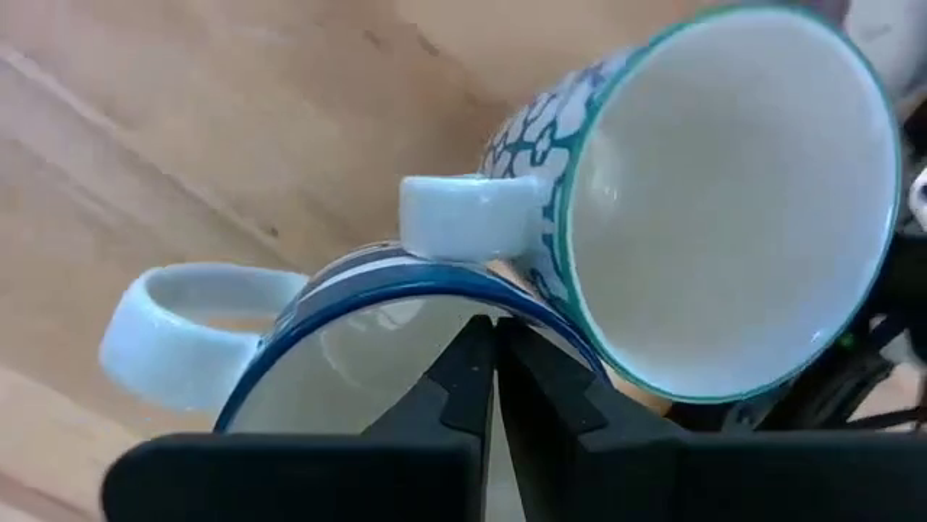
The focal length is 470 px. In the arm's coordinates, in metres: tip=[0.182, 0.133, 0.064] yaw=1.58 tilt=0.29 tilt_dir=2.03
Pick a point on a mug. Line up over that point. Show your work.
Mug: pixel (217, 371)
Spot straight below the gripper: (429, 259)
Gap right in the image ≈ -0.063 m
Gap up in the image ≈ -0.003 m
Image right, in the arm's axes = (cos(yaw), sin(yaw)) = (cos(1.58), sin(1.58)) = (-0.009, 1.000)
Image up, in the arm's axes = (-sin(yaw), cos(yaw)) = (-1.000, -0.009)
Move = gap right · image right + gap up · image up = -0.063 · (-0.009, 1.000) + (-0.003) · (-1.000, -0.009) = (0.004, -0.063) m
Target = tip + move = (0.182, 0.133) + (0.004, -0.063) = (0.186, 0.070) m
Distance to move = √(0.004² + (-0.063)²) = 0.063 m
Already lined up (within 0.02 m)? 0.063 ≥ 0.02, so no
